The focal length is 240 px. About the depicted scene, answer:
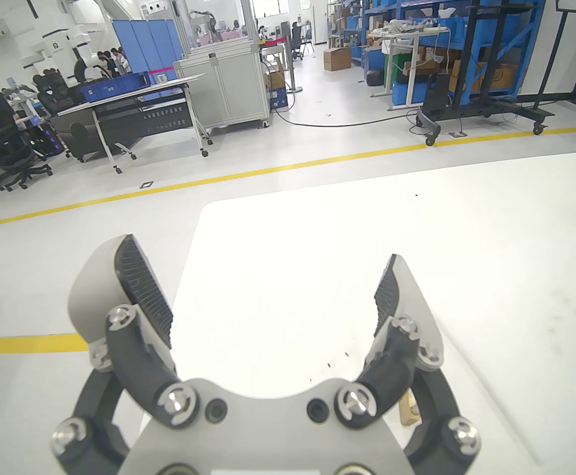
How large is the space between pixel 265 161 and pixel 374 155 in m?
0.963

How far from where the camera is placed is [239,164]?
229.0 centimetres

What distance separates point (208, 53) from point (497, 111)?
2883 millimetres

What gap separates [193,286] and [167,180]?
2.239m

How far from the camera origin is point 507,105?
83.44 inches

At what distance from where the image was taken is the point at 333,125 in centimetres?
274.6

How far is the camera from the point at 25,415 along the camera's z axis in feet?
2.779

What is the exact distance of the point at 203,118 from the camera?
2892mm

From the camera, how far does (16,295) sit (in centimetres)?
137.2

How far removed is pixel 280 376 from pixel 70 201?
9.902 feet

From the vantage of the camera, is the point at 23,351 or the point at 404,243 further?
the point at 23,351

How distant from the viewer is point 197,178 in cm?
219.0

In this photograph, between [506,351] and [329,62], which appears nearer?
[506,351]

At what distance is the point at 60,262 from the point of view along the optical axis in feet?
5.131

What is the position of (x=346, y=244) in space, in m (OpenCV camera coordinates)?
(0.091, 0.011, 0.383)

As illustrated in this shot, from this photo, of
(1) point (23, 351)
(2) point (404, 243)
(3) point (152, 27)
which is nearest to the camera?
(2) point (404, 243)

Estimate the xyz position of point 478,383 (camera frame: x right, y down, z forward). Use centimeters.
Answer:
(18.8, 14.3, 23.0)

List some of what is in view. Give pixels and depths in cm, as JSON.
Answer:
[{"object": "lock", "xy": [408, 410], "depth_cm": 20.8}]
